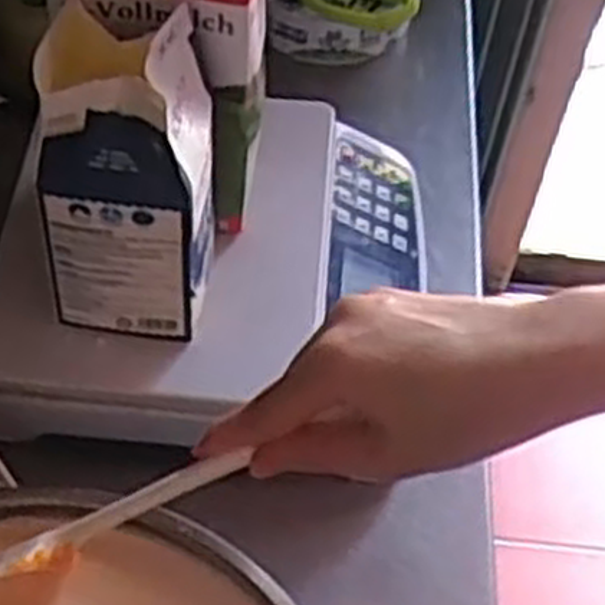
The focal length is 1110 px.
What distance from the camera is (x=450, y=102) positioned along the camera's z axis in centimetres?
82.2

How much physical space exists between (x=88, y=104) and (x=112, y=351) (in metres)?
0.150

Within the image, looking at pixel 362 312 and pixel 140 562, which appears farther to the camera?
pixel 140 562

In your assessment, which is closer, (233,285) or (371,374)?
(371,374)

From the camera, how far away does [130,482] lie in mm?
593

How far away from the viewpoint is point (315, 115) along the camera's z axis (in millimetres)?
685

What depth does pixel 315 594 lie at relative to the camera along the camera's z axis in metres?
0.563

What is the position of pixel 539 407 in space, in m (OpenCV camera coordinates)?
(0.083, 0.037, 0.413)

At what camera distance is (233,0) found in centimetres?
48.9

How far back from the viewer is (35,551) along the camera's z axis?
46.5 centimetres

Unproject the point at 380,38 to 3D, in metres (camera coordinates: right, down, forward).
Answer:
(0.054, -0.188, 0.802)

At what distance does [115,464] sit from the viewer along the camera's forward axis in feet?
1.949

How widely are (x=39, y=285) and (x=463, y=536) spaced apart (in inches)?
9.80

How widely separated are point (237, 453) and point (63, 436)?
164 millimetres

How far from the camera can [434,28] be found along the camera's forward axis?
0.862m

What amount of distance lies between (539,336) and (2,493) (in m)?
0.260

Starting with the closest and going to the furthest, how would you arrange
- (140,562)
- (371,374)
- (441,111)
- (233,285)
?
(371,374) → (140,562) → (233,285) → (441,111)

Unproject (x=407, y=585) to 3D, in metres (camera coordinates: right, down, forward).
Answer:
(0.050, 0.140, 0.567)

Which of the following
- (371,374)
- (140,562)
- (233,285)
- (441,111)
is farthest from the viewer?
(441,111)

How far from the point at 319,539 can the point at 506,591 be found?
0.999 m

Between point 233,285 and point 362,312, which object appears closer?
point 362,312

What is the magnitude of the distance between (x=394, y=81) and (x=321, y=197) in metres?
0.205

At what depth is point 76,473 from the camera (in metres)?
0.593
